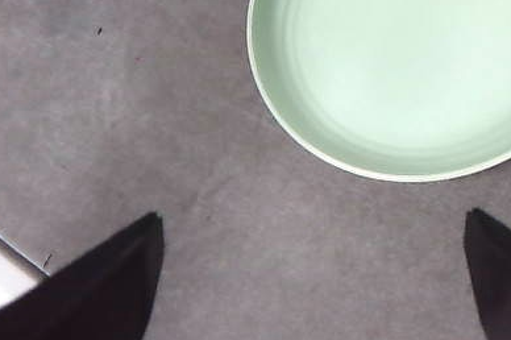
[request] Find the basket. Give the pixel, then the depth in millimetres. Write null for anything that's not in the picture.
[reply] null
[request] Find the plate. Give the pixel, then the depth in millimetres. Write null for anything that's not in the picture.
[reply] x=436, y=11, 344 mm
